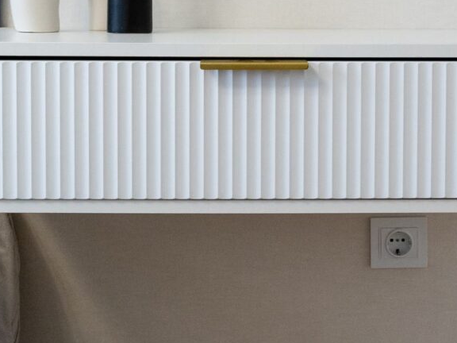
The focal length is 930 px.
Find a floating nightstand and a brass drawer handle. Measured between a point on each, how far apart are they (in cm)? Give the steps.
Floating nightstand: at (250, 125), depth ≈ 105.2 cm
Brass drawer handle: at (254, 65), depth ≈ 102.8 cm
Gap across the image ≈ 6.8 cm
Depth gap = 105.2 - 102.8 = 2.4 cm
Total distance = √(gap across the image² + depth gap²) = √(6.8² + 2.4²) = 7.2 cm
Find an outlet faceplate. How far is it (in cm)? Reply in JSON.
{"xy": [398, 243], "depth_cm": 134.8}
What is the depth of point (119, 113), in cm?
104.6
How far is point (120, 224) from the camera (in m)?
1.34
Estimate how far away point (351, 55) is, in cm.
104.6
